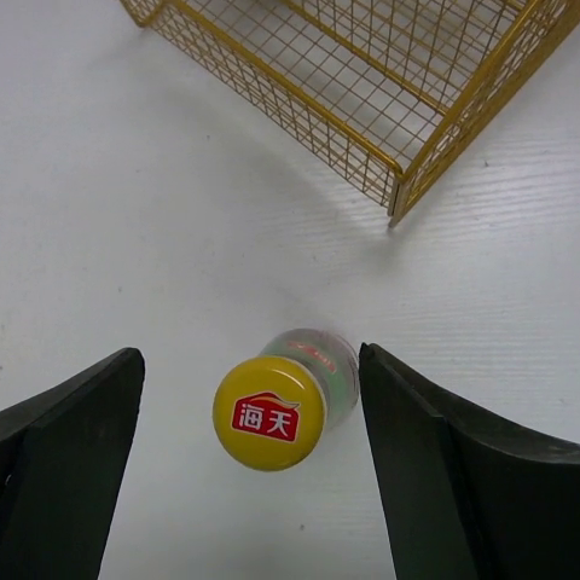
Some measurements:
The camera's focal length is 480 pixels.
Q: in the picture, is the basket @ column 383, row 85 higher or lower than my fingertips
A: Higher.
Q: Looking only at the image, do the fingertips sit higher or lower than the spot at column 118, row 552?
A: Higher.
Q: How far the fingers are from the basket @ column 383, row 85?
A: 26.2 centimeters.
